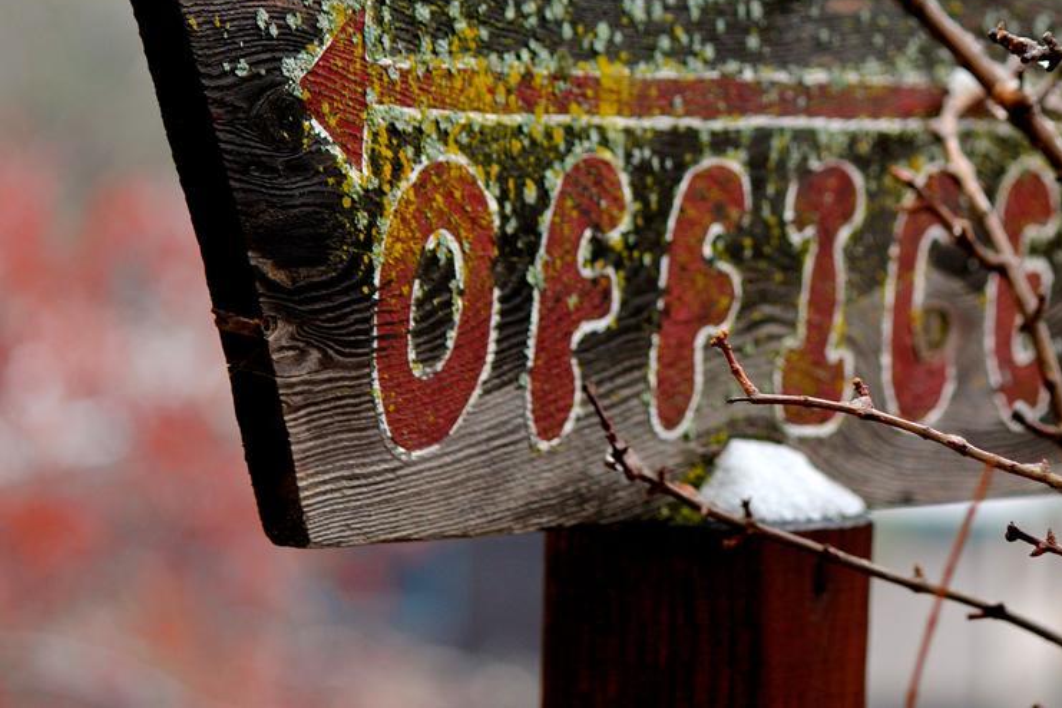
I'd like the real length of the red painted letter seen at (569, 291), please. Give it in m.
0.108 m
What's the as-the-crow-flies distance from the weathered wood plank seen at (588, 222) to the red painted letter seen at (569, 291)? Give it in m.
0.026 m
Find the distance between the red arrow on sign and the camera. Give it in m.
0.866 m
Let me know the depth of the red painted letter seen at (569, 291). Give it in m.
0.862 m
